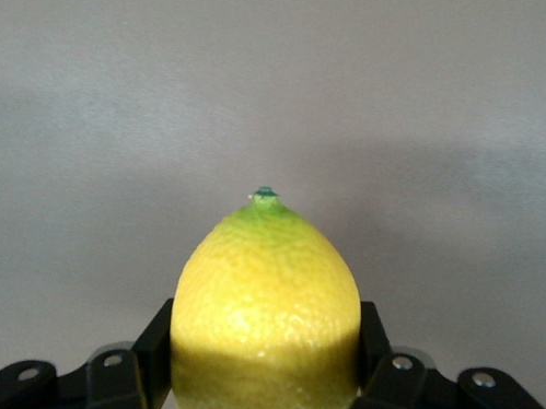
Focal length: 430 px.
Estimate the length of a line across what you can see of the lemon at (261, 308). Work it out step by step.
True size: about 5.8 cm
Endpoints: (173, 308), (359, 308)
Size in pixels = 359 - 173 = 186 px
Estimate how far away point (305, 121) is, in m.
0.247
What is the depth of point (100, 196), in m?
0.249
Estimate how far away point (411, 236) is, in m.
0.252
